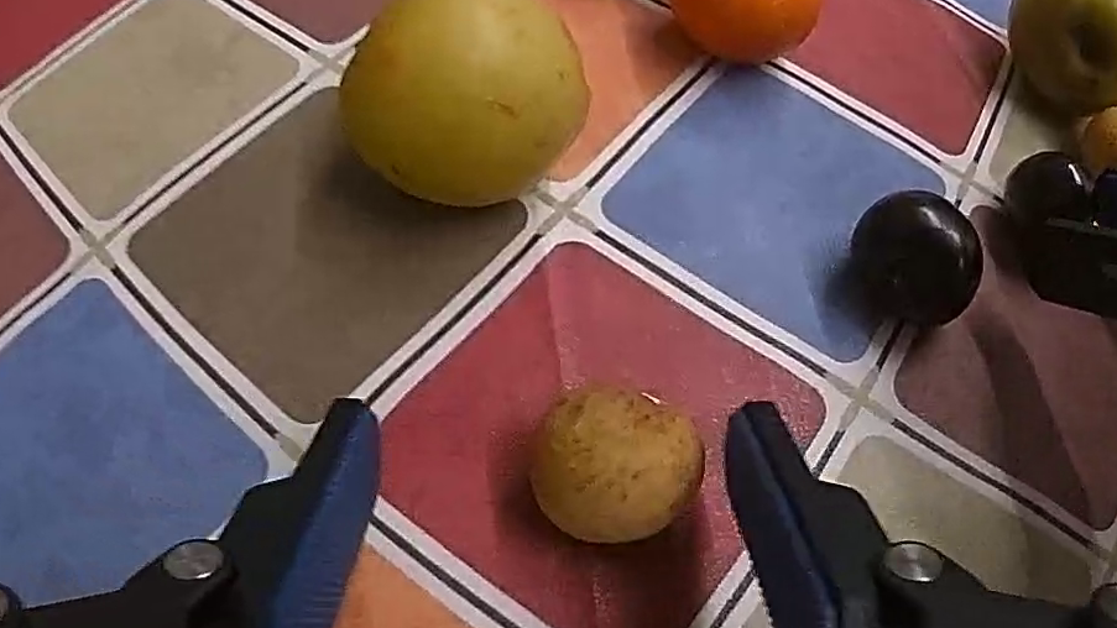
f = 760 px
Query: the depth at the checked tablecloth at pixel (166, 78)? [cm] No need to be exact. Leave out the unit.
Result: 19
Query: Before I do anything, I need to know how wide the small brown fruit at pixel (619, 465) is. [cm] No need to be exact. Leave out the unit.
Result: 3
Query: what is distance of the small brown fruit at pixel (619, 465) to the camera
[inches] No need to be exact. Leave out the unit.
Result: 4
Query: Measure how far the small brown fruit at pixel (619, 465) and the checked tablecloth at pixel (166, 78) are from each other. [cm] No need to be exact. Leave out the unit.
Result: 16
